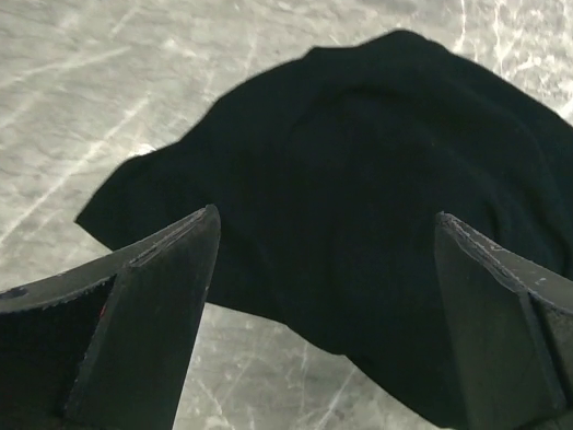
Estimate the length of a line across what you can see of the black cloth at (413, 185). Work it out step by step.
Actual span ≈ 25.0 cm
Opposite edges: (325, 349), (479, 65)
Span in the image = √((479 - 325)² + (349 - 65)²) = 323 px
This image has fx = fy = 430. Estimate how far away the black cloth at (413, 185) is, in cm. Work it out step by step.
Distance = focal length · actual span / span in the image = 430 · 25.0 / 323 = 33.3 cm
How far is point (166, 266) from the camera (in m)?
0.106
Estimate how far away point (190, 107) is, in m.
0.303
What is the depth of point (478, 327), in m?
0.102
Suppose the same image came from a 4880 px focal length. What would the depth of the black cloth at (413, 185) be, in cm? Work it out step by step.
Distance = focal length · actual span / span in the image = 4880 · 25.0 / 323 = 377.7 cm
